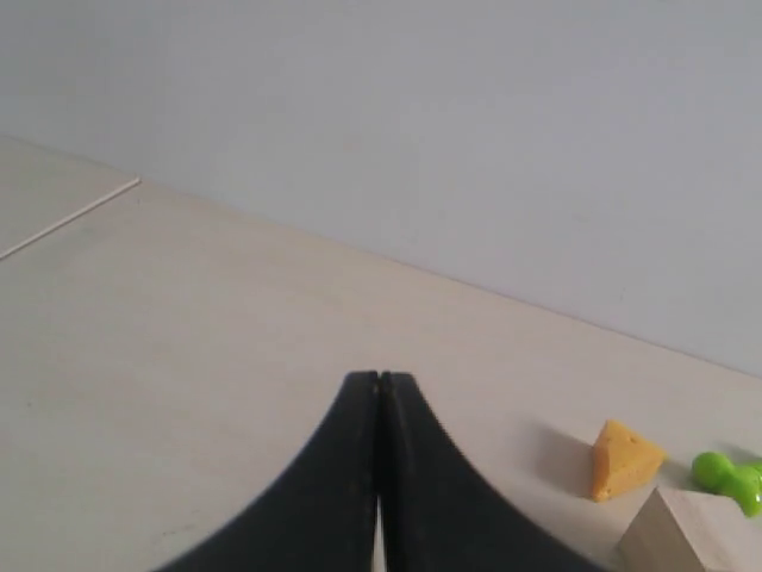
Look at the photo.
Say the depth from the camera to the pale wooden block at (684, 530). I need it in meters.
About 0.352 meters from the camera.
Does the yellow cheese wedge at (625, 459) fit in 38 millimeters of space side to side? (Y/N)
N.
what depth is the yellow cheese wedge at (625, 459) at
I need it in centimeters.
The depth is 44.0 centimeters.
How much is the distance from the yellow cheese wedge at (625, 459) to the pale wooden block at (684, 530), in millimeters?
They're about 89 millimeters apart.
